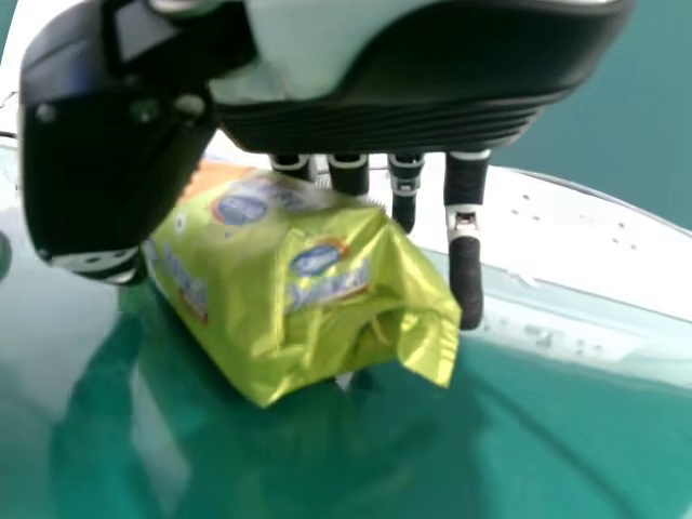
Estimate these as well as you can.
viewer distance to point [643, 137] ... 42.6 centimeters.
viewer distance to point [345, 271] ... 9.5 centimeters.
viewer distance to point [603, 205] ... 40.3 centimeters.
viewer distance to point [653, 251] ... 37.5 centimeters.
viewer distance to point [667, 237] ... 38.2 centimeters.
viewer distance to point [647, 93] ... 41.0 centimeters.
